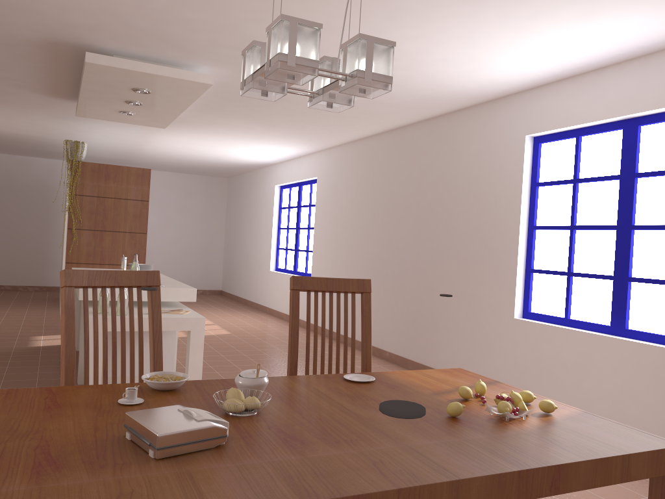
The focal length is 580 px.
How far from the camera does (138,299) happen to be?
200 centimetres

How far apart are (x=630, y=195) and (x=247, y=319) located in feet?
20.0

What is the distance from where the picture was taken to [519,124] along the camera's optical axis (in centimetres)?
457

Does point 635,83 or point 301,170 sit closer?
point 635,83

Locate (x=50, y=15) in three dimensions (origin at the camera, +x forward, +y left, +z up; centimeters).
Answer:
(355, 174, 144)

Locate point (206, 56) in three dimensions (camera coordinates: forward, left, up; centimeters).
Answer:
(417, 91, 139)

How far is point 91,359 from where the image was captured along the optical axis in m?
3.63

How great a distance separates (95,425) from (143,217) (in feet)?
19.9

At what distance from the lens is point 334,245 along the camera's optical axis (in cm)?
747

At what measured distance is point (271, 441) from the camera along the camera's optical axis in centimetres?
130

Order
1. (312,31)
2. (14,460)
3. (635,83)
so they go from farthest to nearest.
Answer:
1. (635,83)
2. (312,31)
3. (14,460)

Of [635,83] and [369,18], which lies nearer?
[369,18]

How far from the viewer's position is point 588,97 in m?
3.99

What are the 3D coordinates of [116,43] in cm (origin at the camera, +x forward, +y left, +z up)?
(399, 150, 143)

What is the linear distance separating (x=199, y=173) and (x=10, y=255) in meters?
3.80

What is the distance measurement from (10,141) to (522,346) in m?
8.28

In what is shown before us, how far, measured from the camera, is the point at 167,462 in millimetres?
1136

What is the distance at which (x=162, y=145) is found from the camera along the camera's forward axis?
27.6 ft

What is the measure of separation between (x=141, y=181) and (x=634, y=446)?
6.57 m

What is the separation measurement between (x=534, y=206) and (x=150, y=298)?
3.36m

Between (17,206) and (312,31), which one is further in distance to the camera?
(17,206)

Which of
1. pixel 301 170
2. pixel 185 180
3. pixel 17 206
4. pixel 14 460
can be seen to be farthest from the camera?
pixel 185 180

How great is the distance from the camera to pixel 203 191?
39.8ft
